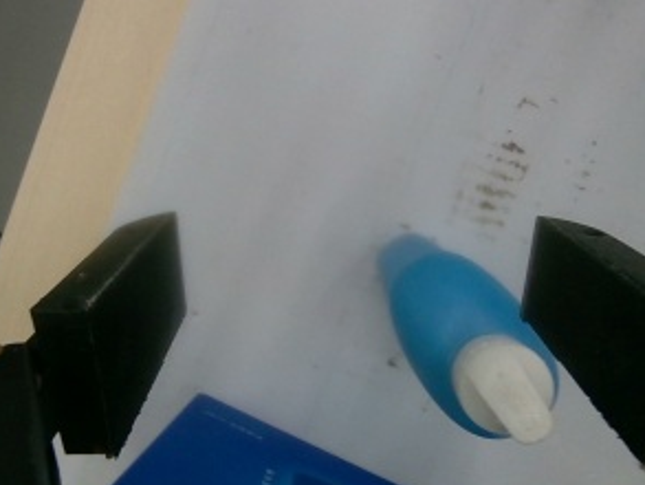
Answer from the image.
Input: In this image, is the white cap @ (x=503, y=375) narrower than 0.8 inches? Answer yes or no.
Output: No.
